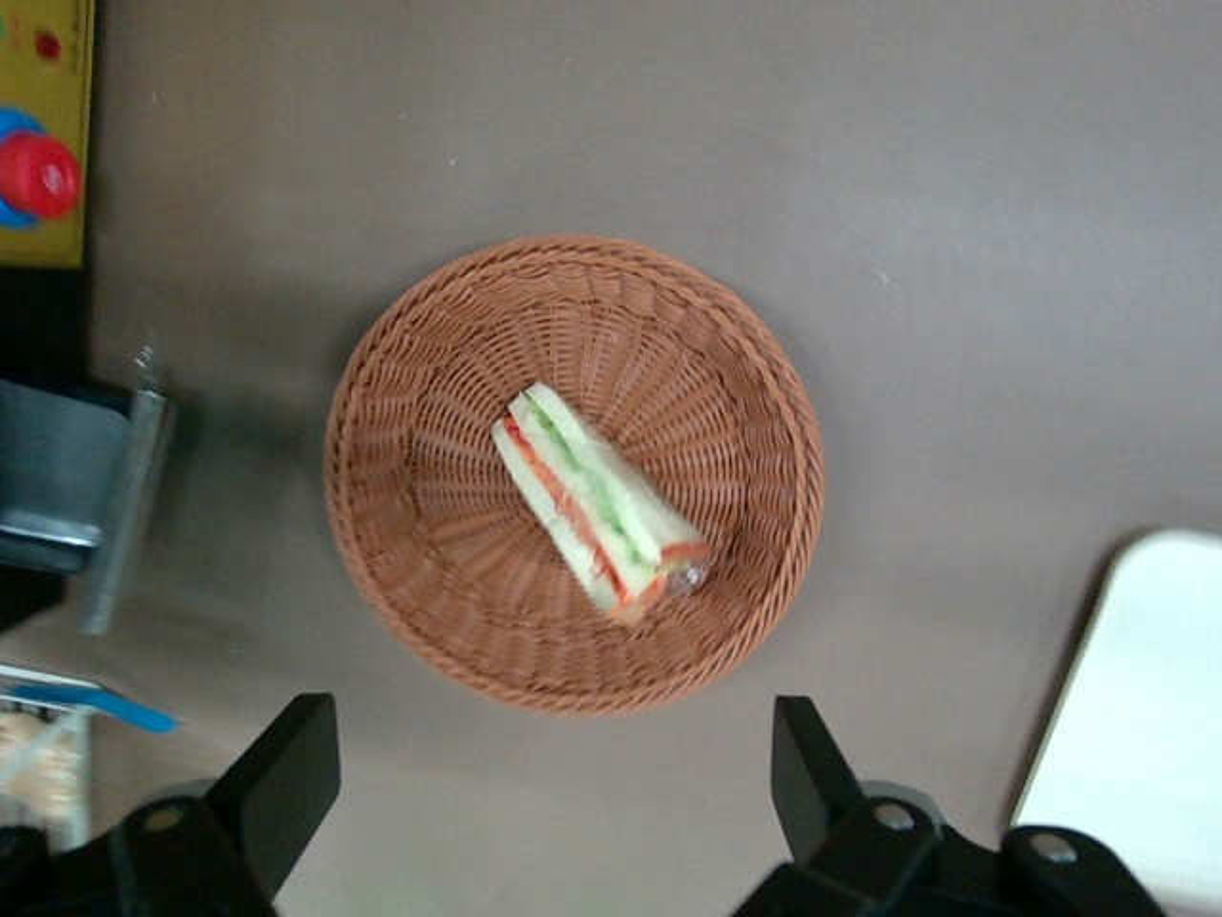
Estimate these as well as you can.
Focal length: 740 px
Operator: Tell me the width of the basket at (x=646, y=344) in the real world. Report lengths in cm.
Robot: 29.1
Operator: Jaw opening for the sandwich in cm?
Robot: 6.2
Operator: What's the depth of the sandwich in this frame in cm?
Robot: 37.5
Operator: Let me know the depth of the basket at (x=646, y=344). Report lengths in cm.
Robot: 44.9
